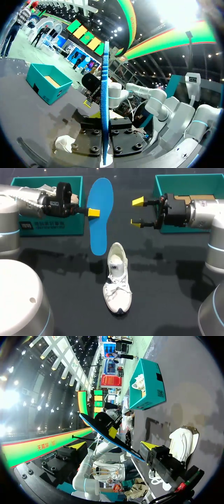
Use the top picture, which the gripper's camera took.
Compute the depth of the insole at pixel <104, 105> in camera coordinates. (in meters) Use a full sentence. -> In camera coordinates, the insole at pixel <104, 105> has a depth of 0.07 metres.
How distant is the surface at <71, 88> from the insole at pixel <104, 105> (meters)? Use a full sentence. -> A straight line from the insole at pixel <104, 105> to the surface at <71, 88> would be 0.93 metres long.
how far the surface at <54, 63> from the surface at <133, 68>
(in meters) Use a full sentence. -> The direct distance between the surface at <54, 63> and the surface at <133, 68> works out to 6.58 metres.
